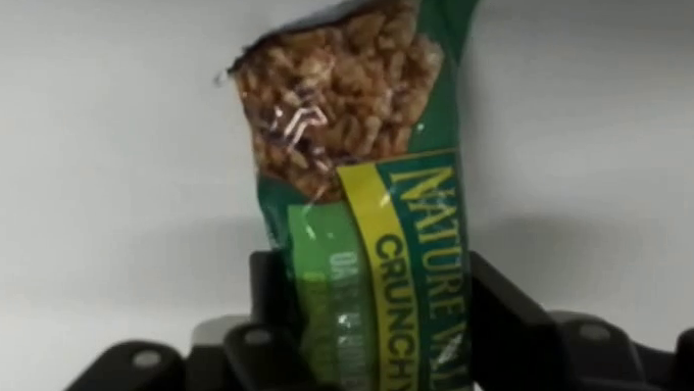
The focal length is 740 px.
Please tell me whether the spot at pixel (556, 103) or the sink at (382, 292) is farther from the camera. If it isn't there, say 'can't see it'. can't see it
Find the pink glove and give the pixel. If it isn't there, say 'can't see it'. can't see it
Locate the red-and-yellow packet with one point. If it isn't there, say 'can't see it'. can't see it
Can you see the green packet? yes
